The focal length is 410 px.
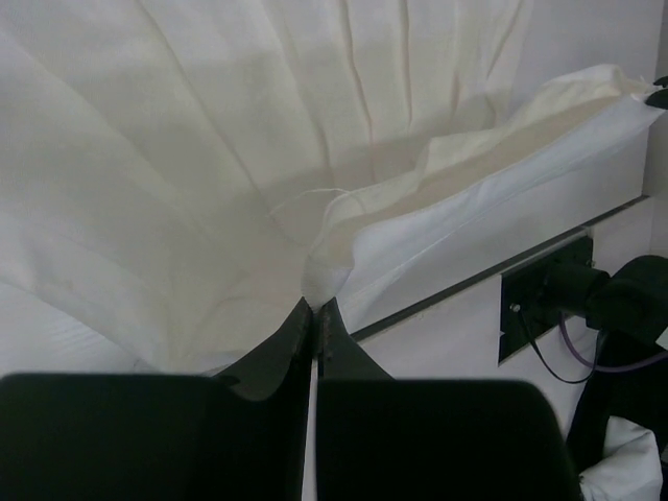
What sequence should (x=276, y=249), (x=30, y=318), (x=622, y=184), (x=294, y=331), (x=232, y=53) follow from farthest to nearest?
(x=622, y=184) > (x=276, y=249) > (x=232, y=53) > (x=30, y=318) > (x=294, y=331)

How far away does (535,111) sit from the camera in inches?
10.62

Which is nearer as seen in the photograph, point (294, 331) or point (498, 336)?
point (294, 331)

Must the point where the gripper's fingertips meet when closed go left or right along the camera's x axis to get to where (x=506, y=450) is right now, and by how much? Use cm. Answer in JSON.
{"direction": "right", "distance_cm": 1.9}

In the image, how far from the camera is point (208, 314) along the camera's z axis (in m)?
0.293

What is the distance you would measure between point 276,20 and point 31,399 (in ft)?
0.983

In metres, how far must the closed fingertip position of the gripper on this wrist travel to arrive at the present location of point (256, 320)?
0.162

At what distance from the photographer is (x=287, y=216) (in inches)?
12.54

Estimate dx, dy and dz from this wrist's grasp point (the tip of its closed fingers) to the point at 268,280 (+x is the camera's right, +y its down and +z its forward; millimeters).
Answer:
(-44, 3, 164)

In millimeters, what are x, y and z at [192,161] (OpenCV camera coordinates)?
(-94, -62, 272)

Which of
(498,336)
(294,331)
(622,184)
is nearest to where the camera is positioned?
(294,331)

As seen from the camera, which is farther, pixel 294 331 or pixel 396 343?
pixel 396 343

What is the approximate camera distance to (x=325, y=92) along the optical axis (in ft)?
1.025

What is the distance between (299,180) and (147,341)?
0.159 metres

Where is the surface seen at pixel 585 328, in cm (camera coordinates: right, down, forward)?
(38.6, 11.4, 62.5)

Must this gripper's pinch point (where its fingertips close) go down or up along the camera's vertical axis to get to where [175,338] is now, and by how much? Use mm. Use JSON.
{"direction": "down", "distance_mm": 42}

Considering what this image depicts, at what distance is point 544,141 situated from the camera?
0.827 ft

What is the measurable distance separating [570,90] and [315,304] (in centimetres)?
25.6

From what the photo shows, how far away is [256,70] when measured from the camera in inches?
11.06

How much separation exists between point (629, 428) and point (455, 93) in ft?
2.037

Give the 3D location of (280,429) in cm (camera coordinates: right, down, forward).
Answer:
(-0.7, 2.2, 5.2)

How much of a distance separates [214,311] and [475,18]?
0.350 metres

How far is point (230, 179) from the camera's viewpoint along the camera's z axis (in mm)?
288

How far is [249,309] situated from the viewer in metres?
0.303

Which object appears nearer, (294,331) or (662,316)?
(294,331)

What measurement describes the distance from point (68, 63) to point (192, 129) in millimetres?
74

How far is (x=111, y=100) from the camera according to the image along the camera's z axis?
0.787 ft
